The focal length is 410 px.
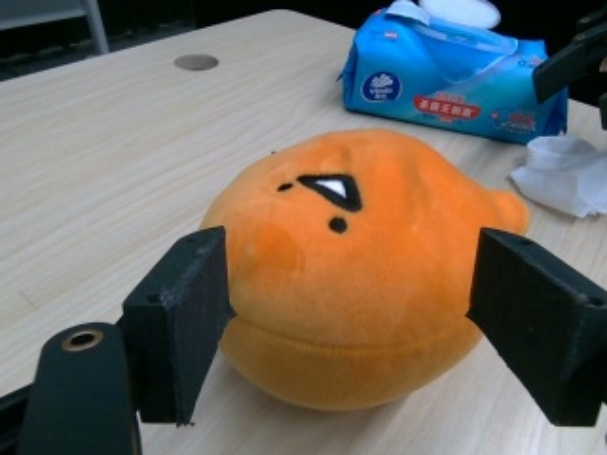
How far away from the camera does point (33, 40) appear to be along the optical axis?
1.830 meters

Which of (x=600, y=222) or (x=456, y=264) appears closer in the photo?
(x=456, y=264)

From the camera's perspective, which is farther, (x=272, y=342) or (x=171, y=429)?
(x=171, y=429)

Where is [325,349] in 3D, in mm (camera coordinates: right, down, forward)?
(7, 39, 129)

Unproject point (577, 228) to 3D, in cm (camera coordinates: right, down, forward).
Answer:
(20.2, 0.1, 29.6)

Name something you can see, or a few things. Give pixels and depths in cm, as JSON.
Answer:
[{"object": "toy", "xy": [349, 236], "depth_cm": 13.2}]

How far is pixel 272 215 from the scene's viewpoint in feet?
0.429

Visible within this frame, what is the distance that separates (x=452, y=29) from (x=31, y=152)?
38.1 cm

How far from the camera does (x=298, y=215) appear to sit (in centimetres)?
13.4

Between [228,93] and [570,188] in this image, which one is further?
[228,93]

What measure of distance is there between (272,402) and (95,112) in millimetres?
312

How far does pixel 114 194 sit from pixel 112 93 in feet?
0.530

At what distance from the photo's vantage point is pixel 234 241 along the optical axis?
0.123m

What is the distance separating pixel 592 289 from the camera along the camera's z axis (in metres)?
0.068

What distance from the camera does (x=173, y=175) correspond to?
1.021ft

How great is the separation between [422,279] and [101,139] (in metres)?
0.305

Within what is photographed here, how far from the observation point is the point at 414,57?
1.174ft

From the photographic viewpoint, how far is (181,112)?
380mm
